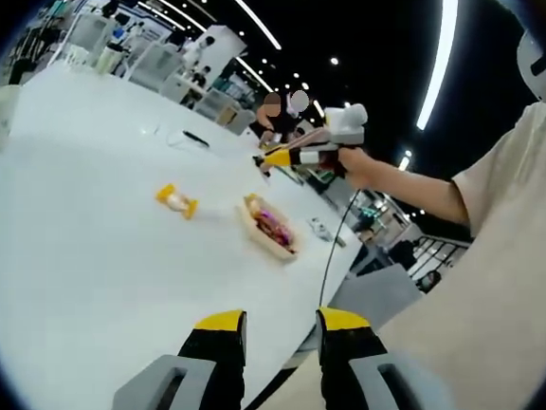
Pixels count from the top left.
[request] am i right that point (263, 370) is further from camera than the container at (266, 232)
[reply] No
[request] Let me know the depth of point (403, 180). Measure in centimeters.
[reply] It's about 30.7 centimeters away.
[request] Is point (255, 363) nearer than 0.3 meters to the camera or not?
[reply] Yes
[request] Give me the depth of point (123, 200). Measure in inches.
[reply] It's about 9.6 inches away.
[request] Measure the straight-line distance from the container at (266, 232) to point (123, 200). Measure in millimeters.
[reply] Roughly 328 millimeters.
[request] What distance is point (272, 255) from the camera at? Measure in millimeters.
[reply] Estimated at 451 millimeters.
